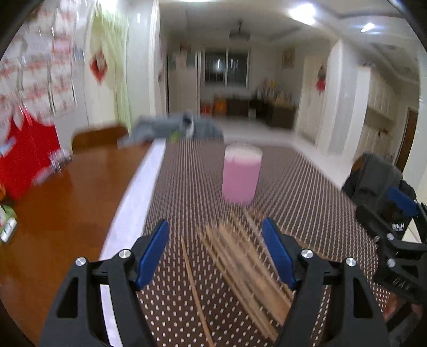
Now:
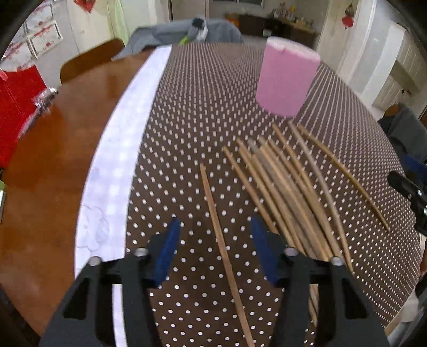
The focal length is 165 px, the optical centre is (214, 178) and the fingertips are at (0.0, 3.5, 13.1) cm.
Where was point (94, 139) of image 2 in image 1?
[101, 214]
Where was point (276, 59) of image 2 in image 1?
[230, 166]
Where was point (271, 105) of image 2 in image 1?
[231, 195]
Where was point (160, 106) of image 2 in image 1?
[157, 197]
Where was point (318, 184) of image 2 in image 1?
[263, 254]
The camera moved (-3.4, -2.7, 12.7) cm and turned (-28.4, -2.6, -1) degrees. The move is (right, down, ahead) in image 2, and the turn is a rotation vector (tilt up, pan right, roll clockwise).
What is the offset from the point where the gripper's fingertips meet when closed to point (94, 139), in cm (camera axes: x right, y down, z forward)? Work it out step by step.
In image 1: (101, 214)
Lens distortion: too large to triangulate
Depth ≈ 20.6 cm
Right of the camera ≈ -19.3 cm
Down from the camera ≈ -6.2 cm
From the fingertips = (right, down, depth) - fingertips = (-19.3, -6.2, 20.6) - (0.0, 3.5, 13.1) = (-19.3, -9.7, 7.5) cm
Would closing now pinch that exact spot? no
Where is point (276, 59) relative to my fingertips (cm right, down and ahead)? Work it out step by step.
In image 1: (230, 166)
Lens distortion: too large to triangulate
Depth ≈ 18.6 cm
Right of the camera ≈ 9.2 cm
Down from the camera ≈ -17.7 cm
From the fingertips = (right, down, depth) - fingertips = (9.2, -17.7, 18.6) - (0.0, 3.5, 13.1) = (9.2, -21.2, 5.5) cm
Would closing now pinch that exact spot? no
